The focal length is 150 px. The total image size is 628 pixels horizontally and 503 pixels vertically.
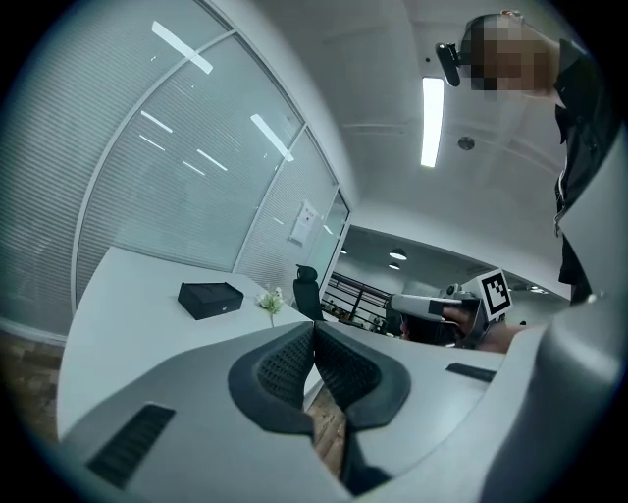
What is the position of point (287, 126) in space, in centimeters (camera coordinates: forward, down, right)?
(119.2, -122.4, -28.5)

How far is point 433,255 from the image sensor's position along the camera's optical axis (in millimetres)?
4291

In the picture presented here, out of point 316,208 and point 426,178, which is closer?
point 316,208

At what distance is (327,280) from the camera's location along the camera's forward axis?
3083 mm

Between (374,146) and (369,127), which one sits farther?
(374,146)

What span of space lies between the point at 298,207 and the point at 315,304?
1.115 meters

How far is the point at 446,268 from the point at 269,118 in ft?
19.433

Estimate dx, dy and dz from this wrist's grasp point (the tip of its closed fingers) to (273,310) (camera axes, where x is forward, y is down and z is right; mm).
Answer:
(675, 286, -249)

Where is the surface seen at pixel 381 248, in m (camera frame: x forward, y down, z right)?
(5.050, -0.098, 2.328)

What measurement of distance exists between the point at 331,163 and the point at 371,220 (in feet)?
5.351

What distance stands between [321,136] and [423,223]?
2468 mm

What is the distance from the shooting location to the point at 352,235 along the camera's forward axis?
5601mm

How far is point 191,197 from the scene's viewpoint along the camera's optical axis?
0.783 meters

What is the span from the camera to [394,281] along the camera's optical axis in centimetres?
461.1

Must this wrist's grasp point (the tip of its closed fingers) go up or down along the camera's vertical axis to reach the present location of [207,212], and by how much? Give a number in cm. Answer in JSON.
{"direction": "up", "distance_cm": 32.6}

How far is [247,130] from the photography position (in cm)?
91.9

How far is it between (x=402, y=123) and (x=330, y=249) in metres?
2.507

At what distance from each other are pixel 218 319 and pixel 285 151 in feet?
4.878

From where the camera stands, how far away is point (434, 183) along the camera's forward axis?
2582 mm

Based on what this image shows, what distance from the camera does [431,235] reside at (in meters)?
2.450

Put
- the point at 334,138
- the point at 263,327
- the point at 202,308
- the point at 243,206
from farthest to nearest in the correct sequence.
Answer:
the point at 334,138 > the point at 243,206 > the point at 263,327 > the point at 202,308

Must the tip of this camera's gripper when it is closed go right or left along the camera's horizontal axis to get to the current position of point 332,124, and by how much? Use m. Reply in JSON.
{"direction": "right", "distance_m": 0.222}

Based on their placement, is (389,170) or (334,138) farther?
(389,170)

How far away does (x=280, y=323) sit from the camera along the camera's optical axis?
0.710 meters

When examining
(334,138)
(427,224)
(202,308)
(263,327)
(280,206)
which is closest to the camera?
(202,308)

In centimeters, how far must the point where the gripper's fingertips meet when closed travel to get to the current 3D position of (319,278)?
273.8

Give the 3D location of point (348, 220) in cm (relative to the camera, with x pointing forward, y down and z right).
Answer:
(319.1, -66.8, 72.3)
